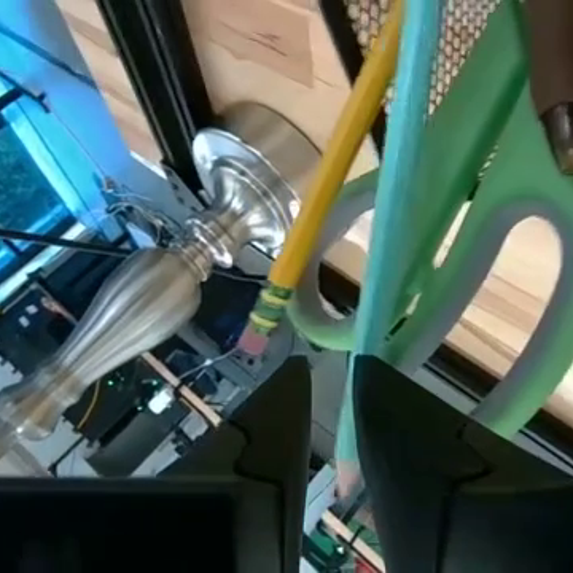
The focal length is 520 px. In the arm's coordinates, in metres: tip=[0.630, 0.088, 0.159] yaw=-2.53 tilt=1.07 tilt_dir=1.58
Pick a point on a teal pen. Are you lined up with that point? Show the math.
Teal pen: at (376, 303)
Spot straight below the gripper: (385, 331)
Offset right in the picture ≈ -0.006 m
Offset up in the picture ≈ 0.004 m
Picture right, in the arm's axes = (cos(yaw), sin(yaw)) = (cos(-2.53), sin(-2.53)) = (-0.819, -0.574)
Picture up, in the arm's axes = (-sin(yaw), cos(yaw)) = (0.574, -0.819)
Move = offset right × picture right + offset up × picture up = -0.006 × (-0.819, -0.574) + 0.004 × (0.574, -0.819) = (0.007, 0.000) m
New position = tip + move = (0.630, 0.088) + (0.007, 0.000) = (0.637, 0.088) m
Distance to move = √(0.007² + 0.000²) = 0.007 m
Lined up (within 0.02 m)? 0.007 < 0.02, so yes
